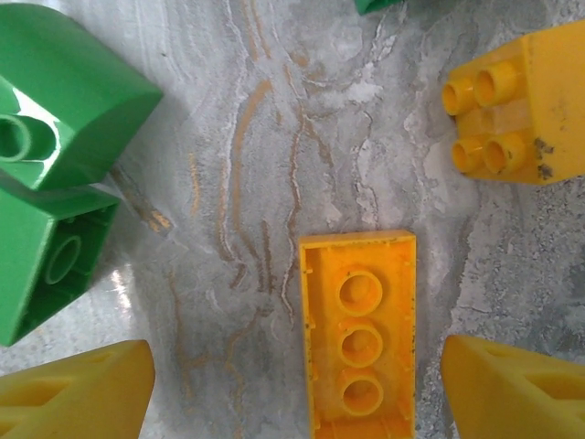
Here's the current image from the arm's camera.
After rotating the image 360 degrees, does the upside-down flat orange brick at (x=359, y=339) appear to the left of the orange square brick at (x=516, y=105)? yes
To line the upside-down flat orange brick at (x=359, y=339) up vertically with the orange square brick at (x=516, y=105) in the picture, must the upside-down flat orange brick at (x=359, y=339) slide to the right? yes
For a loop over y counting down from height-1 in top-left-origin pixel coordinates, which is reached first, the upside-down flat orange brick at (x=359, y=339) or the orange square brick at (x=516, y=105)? the upside-down flat orange brick
